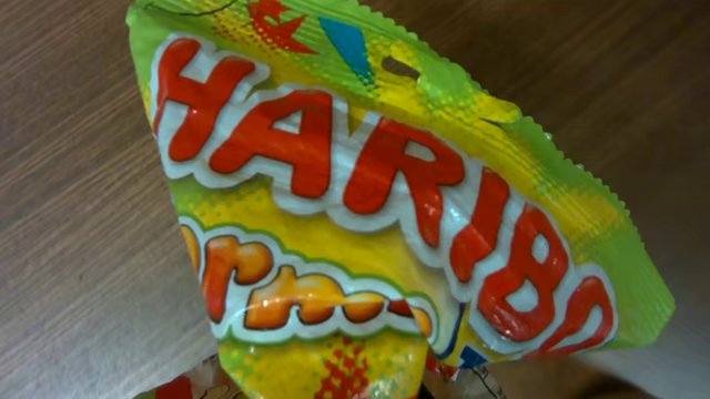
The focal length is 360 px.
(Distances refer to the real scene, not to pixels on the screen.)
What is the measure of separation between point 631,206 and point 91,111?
268mm

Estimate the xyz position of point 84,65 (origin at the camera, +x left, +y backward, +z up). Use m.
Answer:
(0.137, -0.183, 0.068)

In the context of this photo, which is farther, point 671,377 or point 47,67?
point 47,67

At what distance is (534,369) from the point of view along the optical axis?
15.9cm

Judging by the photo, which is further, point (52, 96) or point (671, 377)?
point (52, 96)

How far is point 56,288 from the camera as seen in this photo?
17.0 cm

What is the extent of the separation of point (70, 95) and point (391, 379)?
209 millimetres

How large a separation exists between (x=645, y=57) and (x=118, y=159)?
26.6cm

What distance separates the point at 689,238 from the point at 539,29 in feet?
0.400

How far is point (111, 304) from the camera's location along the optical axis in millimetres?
168

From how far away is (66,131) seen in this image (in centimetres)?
17.9

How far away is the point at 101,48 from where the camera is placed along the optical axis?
0.184 metres

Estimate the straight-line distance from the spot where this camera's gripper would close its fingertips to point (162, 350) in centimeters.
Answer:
11.8

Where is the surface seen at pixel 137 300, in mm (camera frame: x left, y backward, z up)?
(101, -168, -49)

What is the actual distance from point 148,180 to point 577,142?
209 millimetres

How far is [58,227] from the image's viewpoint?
6.81 inches

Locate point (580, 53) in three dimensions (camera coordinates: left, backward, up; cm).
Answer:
(-11.4, -17.8, 7.2)

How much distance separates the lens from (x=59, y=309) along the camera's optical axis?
6.63 inches

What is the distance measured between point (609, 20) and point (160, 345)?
10.66 inches

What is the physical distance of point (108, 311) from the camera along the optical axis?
16.8 cm

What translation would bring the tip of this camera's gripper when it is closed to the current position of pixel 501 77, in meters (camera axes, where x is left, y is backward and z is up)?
(-0.075, -0.083, 0.095)

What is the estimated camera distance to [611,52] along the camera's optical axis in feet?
0.583

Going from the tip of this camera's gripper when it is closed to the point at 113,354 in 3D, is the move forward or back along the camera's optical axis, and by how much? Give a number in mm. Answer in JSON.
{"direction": "forward", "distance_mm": 71}

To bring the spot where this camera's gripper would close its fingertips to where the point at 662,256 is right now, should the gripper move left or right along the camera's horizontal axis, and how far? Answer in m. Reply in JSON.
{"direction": "right", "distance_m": 0.144}
